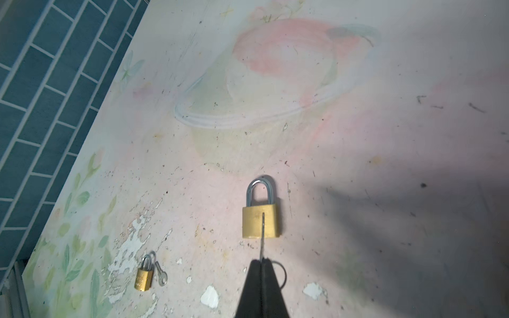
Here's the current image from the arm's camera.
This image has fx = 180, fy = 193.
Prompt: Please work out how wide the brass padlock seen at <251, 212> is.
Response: The brass padlock seen at <251, 212> has a width of 33 millimetres.

